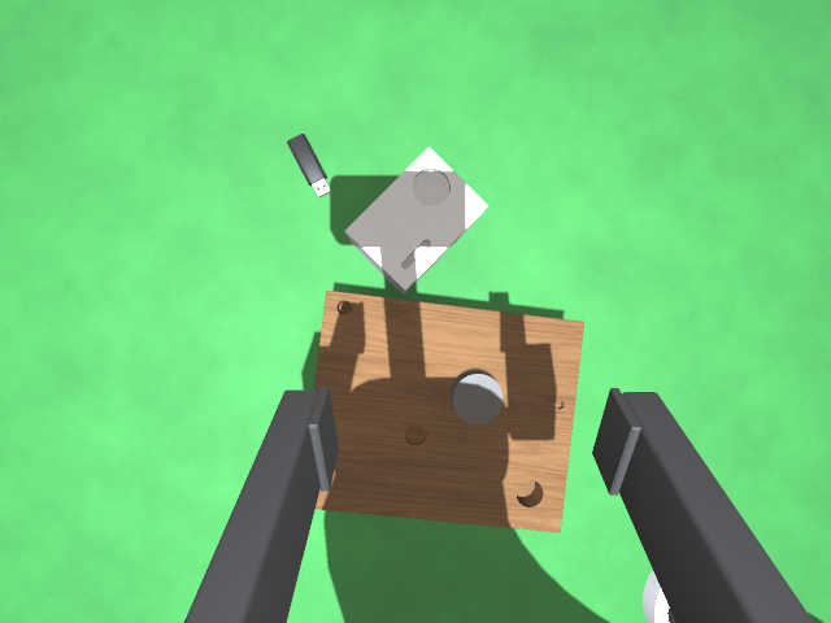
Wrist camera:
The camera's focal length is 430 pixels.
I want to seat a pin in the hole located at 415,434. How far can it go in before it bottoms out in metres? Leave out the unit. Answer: 0.004
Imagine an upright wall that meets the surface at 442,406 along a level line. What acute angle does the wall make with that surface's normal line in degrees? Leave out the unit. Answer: 0
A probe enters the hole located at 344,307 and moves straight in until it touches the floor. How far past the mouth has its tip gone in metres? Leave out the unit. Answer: 0.011
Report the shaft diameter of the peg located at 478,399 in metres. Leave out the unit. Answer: 0.033
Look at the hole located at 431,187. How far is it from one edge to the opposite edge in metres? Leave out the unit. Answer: 0.027
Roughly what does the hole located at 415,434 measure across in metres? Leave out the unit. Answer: 0.015
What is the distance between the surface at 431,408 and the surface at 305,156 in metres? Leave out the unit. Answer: 0.227
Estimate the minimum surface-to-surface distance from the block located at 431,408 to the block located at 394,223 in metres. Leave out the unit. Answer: 0.007
